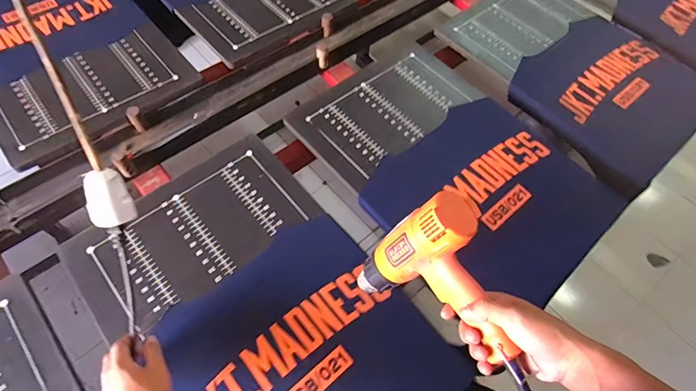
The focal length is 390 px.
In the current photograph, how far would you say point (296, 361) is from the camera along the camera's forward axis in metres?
0.608

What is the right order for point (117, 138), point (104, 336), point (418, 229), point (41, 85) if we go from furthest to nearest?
point (41, 85)
point (117, 138)
point (104, 336)
point (418, 229)

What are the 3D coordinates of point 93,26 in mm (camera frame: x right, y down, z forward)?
(-646, -428, 1001)

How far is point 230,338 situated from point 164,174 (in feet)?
1.179

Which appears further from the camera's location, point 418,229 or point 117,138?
point 117,138

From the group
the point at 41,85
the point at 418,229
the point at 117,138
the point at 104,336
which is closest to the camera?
the point at 418,229

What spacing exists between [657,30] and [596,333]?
56.91 inches

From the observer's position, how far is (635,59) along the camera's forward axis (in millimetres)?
1021

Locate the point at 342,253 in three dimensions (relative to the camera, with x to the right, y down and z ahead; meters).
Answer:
(-0.009, 0.103, 0.697)

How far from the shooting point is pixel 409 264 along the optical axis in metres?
0.478

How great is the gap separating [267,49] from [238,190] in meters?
0.413

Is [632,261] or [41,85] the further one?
[632,261]

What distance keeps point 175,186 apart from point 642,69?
1.121 m

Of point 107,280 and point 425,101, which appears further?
point 425,101

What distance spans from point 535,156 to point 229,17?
2.694ft

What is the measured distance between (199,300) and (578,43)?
44.24 inches

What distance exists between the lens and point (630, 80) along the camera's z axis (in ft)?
3.185

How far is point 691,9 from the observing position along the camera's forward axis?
1155 millimetres

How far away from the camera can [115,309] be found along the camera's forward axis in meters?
0.639

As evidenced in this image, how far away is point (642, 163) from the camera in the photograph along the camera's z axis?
2.826 ft

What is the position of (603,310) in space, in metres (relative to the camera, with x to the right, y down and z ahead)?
(1.231, 0.553, 1.903)

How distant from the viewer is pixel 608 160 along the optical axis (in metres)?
0.884

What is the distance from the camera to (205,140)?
861mm
